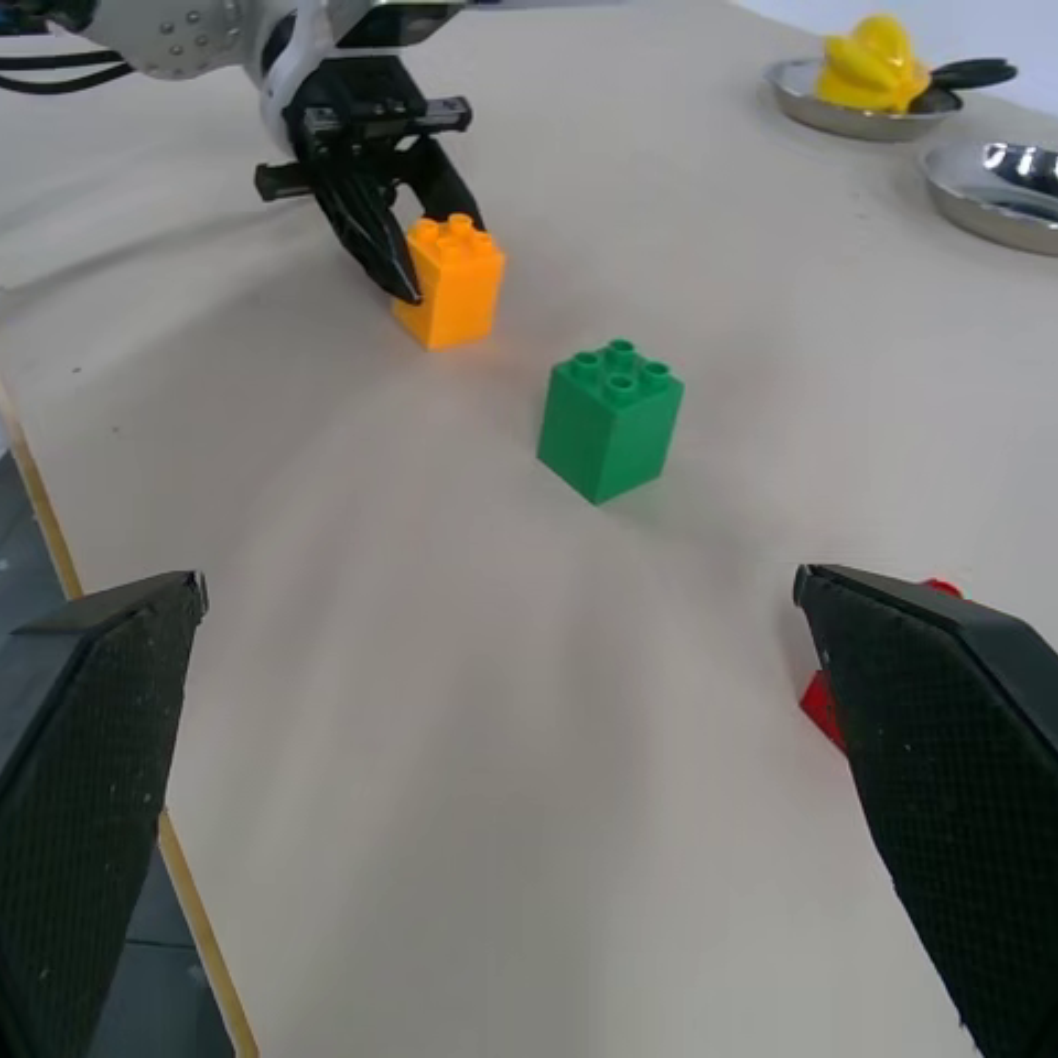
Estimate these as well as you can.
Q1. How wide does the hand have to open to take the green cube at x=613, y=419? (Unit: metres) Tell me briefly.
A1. The width of the green cube at x=613, y=419 is 0.044 m.

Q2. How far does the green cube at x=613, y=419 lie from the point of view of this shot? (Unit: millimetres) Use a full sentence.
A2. From where the picture was taken, the green cube at x=613, y=419 is about 271 mm away.

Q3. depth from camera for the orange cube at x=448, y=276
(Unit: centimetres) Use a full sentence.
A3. The orange cube at x=448, y=276 appears at a camera distance of 33.6 cm.

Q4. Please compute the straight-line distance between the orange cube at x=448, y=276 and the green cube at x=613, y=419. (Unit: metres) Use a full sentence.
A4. The actual distance between the orange cube at x=448, y=276 and the green cube at x=613, y=419 is close to 0.105 m.

